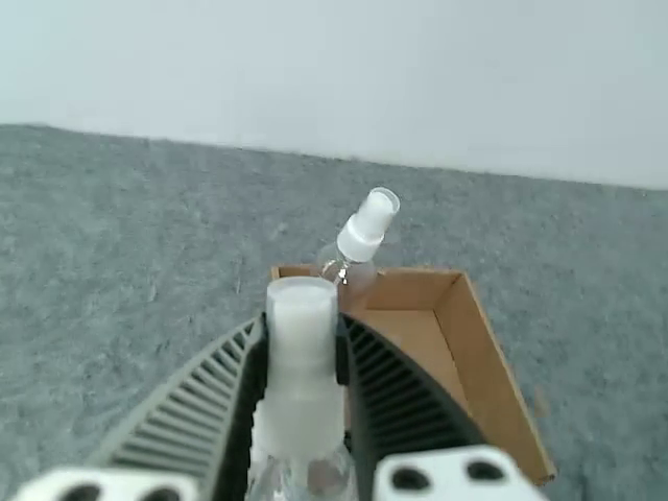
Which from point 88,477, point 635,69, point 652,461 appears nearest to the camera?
point 88,477

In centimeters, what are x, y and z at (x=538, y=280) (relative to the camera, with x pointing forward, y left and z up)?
(43.6, -19.0, -2.4)

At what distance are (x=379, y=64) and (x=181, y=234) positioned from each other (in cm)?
24.5

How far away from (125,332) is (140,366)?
0.093 ft

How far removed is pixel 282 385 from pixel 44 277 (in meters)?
0.278

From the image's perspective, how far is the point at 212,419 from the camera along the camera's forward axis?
88 millimetres

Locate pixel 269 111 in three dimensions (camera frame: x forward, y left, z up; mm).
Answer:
(471, 63, 143)

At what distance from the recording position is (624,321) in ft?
1.382

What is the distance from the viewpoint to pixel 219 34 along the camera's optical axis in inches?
16.16

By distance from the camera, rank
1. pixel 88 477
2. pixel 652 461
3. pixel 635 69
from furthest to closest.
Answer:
pixel 635 69 > pixel 652 461 > pixel 88 477

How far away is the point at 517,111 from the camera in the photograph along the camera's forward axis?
0.501 meters

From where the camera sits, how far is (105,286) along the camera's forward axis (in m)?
0.335

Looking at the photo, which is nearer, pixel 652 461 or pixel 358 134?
pixel 652 461

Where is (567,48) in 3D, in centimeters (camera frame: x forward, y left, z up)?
(45.4, -22.5, 19.8)

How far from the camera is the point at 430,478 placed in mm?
72

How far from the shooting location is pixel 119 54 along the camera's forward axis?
0.413 metres

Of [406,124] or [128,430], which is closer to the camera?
[128,430]

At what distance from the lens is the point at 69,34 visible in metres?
0.396

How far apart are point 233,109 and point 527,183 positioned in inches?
12.84

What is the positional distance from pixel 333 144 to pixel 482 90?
0.162m

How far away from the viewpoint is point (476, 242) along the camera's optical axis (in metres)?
0.453

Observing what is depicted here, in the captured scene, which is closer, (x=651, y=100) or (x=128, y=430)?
(x=128, y=430)

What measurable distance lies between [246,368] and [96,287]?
0.272m
